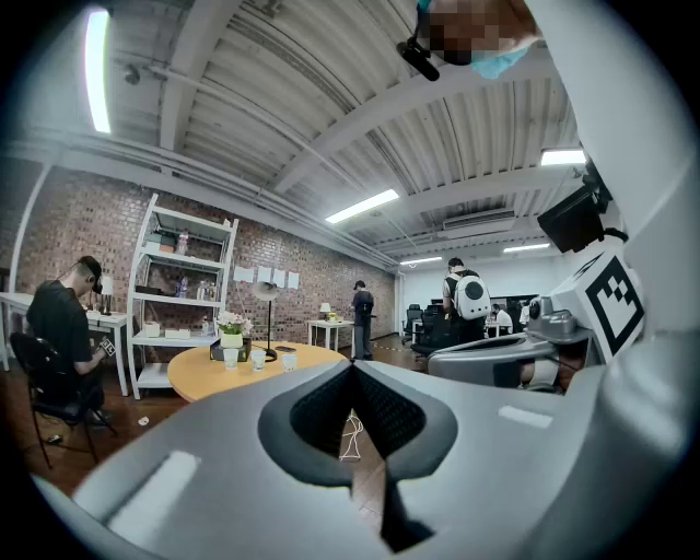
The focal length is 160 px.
The surface at column 391, row 242 and the surface at column 337, row 288 are 1.80 m apart.
The surface at column 416, row 353 and the surface at column 341, row 193 are 3.67 m apart.
The surface at column 433, row 241 and the surface at column 354, row 244 are 1.85 m apart.
The picture puts the surface at column 422, row 347 at a depth of 2.08 m.
The z-distance from the camera to the surface at column 354, row 244 is 3.77 m.
From the look of it, the surface at column 391, row 242 is 4.08 m from the camera.
